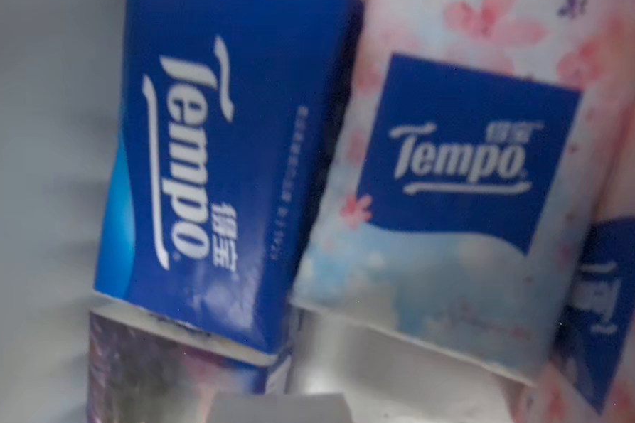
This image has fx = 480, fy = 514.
Which of these is tinier in real life, the blue logo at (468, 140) or the pink-and-white blossom-print pack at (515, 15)?
[1] the pink-and-white blossom-print pack [2] the blue logo
Answer: 2
Relative to the pink-and-white blossom-print pack, is the blue logo up or down in the image?
[1] down [2] up
Answer: 1
Toward which side of the image, left or right, must the blue logo move to be horizontally centred?
[1] left [2] right
Answer: 1
